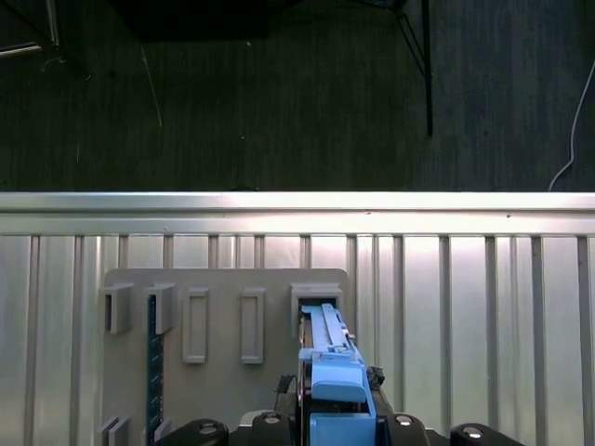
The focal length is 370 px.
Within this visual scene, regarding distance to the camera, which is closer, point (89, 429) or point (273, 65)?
point (89, 429)

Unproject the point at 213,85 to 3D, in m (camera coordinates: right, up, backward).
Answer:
(-0.255, 0.431, -1.113)

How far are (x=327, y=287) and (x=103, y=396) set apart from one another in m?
0.206

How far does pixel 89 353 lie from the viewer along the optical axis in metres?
0.308

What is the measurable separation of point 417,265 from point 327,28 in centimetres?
103.1

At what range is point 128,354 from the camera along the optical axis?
0.302m

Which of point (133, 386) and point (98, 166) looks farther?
point (98, 166)

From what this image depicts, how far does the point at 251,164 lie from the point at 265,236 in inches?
32.24

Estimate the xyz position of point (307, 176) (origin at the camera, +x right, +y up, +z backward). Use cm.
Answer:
(2.9, 15.1, -109.8)

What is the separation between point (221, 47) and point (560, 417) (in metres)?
1.168

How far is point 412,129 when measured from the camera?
1.105 meters

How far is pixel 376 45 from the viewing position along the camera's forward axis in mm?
1118

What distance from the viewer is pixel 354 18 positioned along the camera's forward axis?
1.121m

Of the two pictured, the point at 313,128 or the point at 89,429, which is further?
the point at 313,128

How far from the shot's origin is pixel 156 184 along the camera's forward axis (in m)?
1.107

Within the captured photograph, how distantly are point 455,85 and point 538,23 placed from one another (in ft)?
1.118

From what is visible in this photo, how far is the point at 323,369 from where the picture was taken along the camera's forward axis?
0.450 ft

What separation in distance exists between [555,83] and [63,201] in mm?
1355

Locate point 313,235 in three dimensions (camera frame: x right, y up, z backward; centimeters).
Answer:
(1.4, -0.7, -31.4)

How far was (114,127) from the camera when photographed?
111.5cm

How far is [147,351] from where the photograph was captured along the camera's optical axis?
0.279 m
